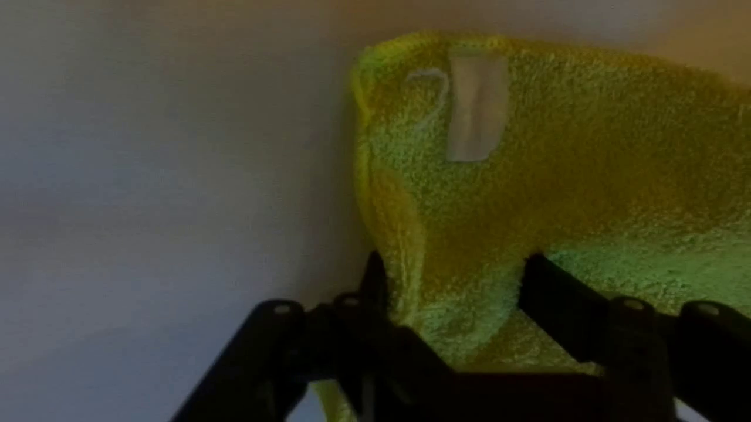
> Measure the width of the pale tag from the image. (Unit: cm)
2.1
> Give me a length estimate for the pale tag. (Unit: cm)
4.0
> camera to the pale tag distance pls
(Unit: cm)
16.0
